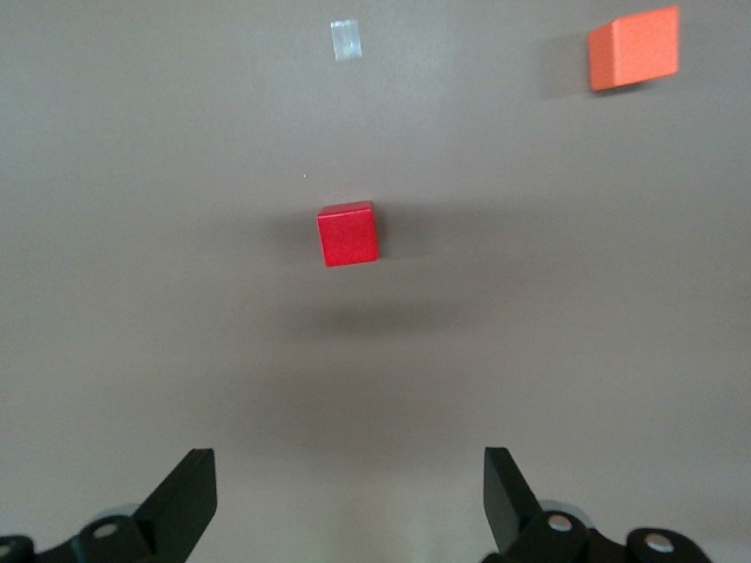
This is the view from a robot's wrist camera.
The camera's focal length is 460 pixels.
(1) The red block at (345, 225): how wide? Give it in millimeters. No need to be exact.
Solution: 50
